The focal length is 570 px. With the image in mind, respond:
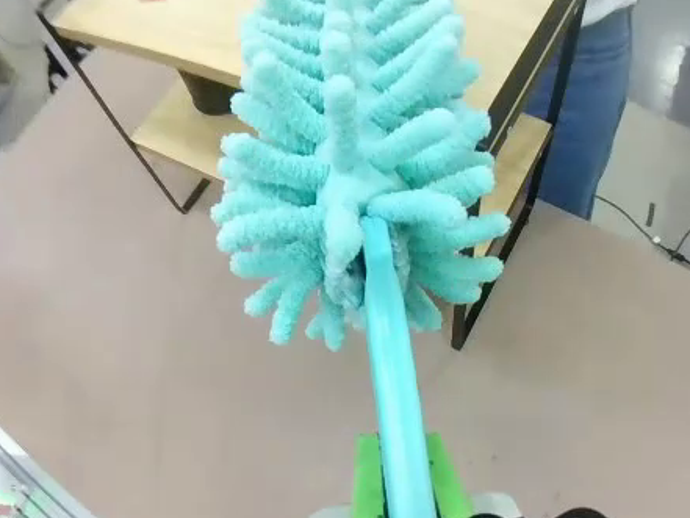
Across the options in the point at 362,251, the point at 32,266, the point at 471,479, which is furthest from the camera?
the point at 32,266

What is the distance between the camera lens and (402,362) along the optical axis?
0.402ft

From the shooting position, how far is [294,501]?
0.569m

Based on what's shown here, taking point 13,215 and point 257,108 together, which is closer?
point 257,108

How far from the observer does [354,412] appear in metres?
0.593

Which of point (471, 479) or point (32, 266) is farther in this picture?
point (32, 266)

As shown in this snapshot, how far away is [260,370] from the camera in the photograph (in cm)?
63.9

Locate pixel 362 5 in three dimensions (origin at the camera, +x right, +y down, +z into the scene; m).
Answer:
(0.004, -0.074, 0.156)

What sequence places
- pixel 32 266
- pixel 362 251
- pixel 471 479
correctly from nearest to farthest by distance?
pixel 362 251 → pixel 471 479 → pixel 32 266

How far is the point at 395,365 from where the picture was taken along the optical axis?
12.1 cm

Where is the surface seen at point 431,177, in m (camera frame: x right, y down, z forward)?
(0.022, -0.021, 0.146)

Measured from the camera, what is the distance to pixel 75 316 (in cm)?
70.5

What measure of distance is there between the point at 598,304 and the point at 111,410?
593 mm

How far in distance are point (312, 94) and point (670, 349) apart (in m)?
0.540

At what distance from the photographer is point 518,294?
608 millimetres

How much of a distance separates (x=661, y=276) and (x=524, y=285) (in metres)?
0.156

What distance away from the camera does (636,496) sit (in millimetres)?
487

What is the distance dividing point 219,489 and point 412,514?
557 millimetres

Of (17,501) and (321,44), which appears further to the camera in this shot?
(17,501)

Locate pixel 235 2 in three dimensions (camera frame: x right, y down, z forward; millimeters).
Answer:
(-82, -189, 387)

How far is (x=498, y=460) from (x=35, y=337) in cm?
61.4

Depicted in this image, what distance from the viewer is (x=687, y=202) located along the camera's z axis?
1.352 meters

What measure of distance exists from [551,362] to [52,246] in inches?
26.77
